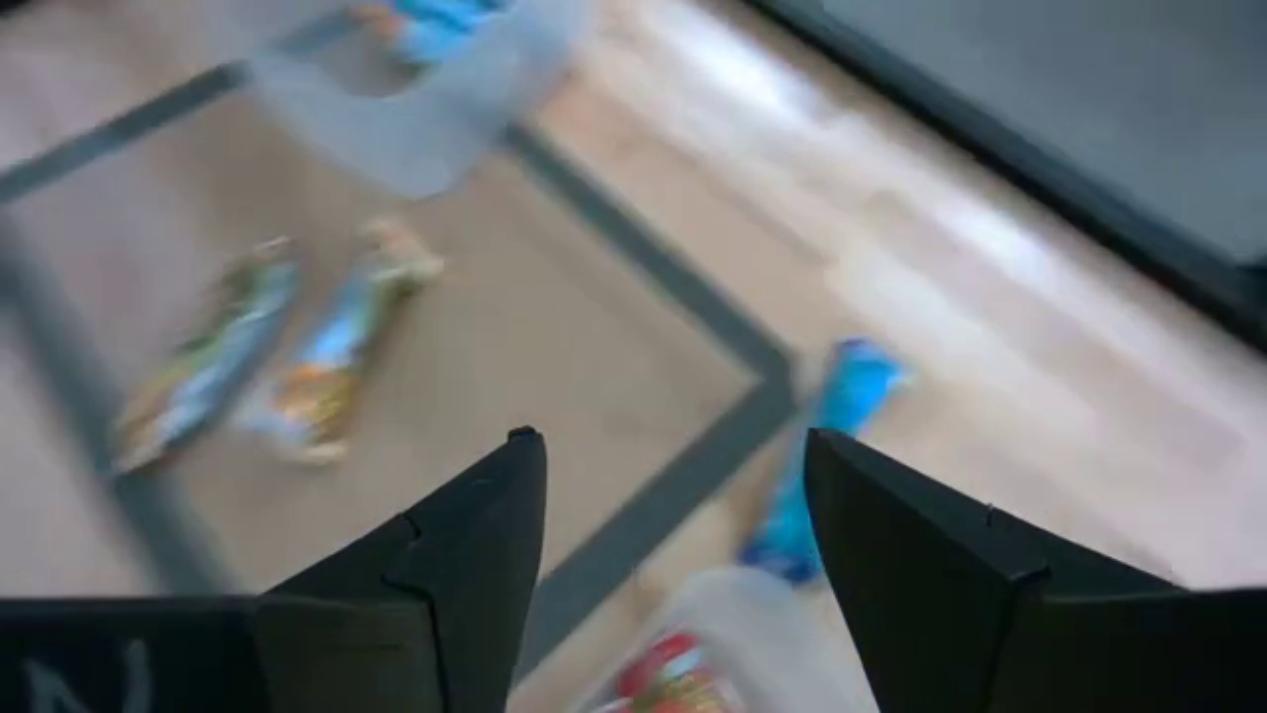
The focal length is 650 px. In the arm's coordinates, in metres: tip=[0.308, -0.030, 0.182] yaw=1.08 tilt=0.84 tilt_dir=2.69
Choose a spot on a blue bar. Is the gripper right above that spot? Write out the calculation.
Blue bar: at (852, 393)
Where the gripper would land: (674, 598)
Error right in the image ≈ 0.089 m
Error up in the image ≈ 0.093 m
Image right, in the arm's axes = (cos(yaw), sin(yaw)) = (cos(1.08), sin(1.08)) = (0.471, 0.882)
Image up, in the arm's axes = (-sin(yaw), cos(yaw)) = (-0.882, 0.471)
Move = error right * image right + error up * image up = 0.089 * (0.471, 0.882) + 0.093 * (-0.882, 0.471) = (-0.040, 0.122) m
Goal = tip + move = (0.308, -0.030) + (-0.040, 0.122) = (0.268, 0.092) m
Distance to move = sqrt((-0.040)^2 + 0.122^2) = 0.128 m
Lined up (within 0.02 m)? 0.128 >= 0.02, so no
